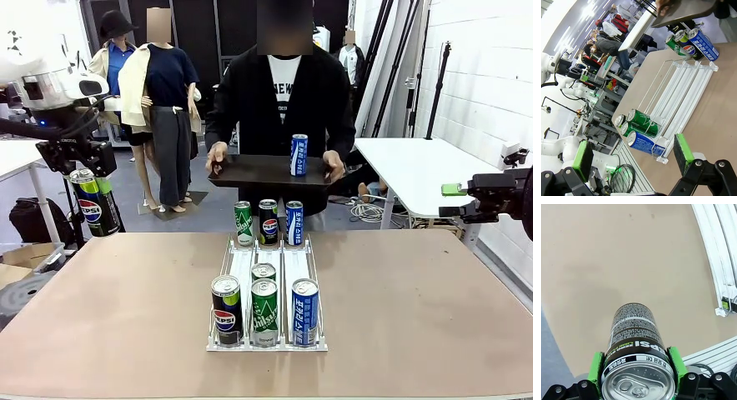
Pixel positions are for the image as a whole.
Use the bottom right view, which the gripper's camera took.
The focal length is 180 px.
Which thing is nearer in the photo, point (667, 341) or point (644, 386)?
point (644, 386)

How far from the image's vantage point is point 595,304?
460mm

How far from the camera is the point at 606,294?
0.456 m

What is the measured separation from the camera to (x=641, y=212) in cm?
42.0

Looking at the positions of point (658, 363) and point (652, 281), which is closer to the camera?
point (658, 363)

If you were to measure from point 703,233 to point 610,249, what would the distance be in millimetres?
253

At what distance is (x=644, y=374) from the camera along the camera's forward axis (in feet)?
0.352

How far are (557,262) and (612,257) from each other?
0.150 meters

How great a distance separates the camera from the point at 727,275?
1.486ft

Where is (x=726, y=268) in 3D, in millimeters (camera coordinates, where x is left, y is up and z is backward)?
(-244, 94, -449)

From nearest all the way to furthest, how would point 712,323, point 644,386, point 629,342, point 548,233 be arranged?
point 644,386 → point 629,342 → point 548,233 → point 712,323

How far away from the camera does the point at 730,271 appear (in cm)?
45.0

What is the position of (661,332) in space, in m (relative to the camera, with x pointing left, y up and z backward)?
(-0.063, -0.086, -0.484)

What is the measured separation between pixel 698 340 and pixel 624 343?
16.30 inches

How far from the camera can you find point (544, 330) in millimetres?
1369

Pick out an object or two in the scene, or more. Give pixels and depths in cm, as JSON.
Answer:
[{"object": "can", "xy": [634, 332], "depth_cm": 14.9}]

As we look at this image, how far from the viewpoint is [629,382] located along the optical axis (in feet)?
0.352

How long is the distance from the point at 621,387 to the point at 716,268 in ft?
1.423
